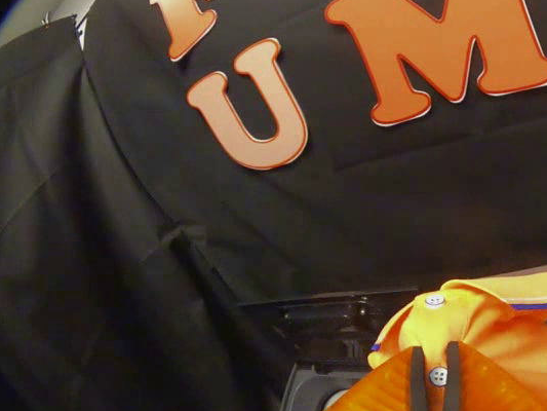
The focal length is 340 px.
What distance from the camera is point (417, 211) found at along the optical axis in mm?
683

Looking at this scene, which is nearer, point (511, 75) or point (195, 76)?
point (511, 75)

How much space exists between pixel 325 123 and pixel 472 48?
13.19 inches

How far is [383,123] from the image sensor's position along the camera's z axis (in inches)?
23.98

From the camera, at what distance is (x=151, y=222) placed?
1.000 metres

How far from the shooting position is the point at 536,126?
0.445m

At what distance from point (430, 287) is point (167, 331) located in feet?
2.614

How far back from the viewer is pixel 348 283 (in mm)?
942

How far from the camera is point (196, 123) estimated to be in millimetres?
888

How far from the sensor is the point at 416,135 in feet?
1.924

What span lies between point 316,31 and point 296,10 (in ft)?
0.243

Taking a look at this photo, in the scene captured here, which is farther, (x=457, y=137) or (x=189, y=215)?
(x=189, y=215)

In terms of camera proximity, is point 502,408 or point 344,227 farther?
point 344,227

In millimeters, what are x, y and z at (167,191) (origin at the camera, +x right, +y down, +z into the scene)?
(-341, -48, 1023)

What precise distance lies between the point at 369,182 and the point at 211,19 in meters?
0.598

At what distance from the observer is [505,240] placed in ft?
1.987

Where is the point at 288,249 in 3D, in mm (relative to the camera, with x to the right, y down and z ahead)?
(42, 143, 983)
